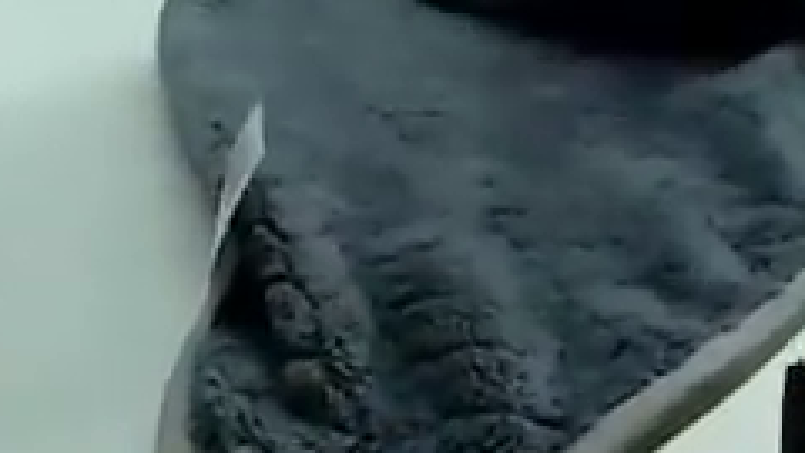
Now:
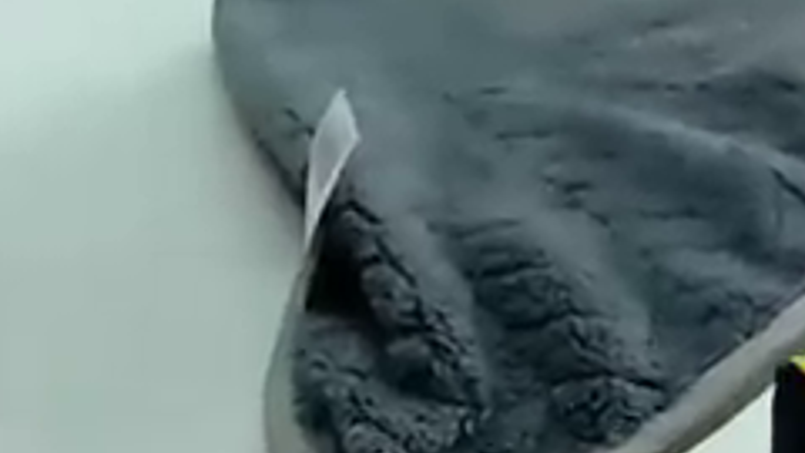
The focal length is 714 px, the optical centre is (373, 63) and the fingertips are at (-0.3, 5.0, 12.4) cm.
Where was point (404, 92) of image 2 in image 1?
[336, 113]
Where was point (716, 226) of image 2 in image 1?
[638, 256]
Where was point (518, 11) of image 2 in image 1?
[459, 35]
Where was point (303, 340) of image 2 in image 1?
[203, 357]
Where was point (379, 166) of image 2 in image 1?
[298, 184]
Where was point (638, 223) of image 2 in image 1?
[557, 251]
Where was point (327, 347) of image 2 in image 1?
[222, 364]
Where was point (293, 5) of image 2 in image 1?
[238, 22]
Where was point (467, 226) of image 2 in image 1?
[382, 251]
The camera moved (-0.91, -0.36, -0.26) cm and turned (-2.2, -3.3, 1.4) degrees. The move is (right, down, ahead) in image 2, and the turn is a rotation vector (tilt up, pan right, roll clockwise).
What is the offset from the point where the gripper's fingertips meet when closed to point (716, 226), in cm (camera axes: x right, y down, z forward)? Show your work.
Same point in image 1: (638, 256)
Lens distortion: too large to triangulate
Depth by eye: about 16.4 cm
Right of the camera: about 8.7 cm
Down from the camera: about 4.2 cm
From the fingertips = (right, down, depth) - fingertips = (8.7, 4.2, 16.4) - (-0.3, 5.0, 12.4) = (9.0, -0.8, 4.0) cm
If I closed now, would that point be between the fingertips? no
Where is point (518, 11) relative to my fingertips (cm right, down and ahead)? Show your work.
Same point in image 1: (459, 35)
Lens distortion: too large to triangulate
Depth by eye: about 33.3 cm
Right of the camera = (x - centre x) * depth / focal length = (518 - 373) * 33.3 / 714 = 6.8 cm
Down from the camera = (y - centre y) * depth / focal length = (11 - 63) * 33.3 / 714 = -2.4 cm
From the fingertips = (right, down, depth) - fingertips = (6.8, -2.4, 33.3) - (-0.3, 5.0, 12.4) = (7.1, -7.4, 20.9) cm
If I closed now, would that point be between the fingertips? no
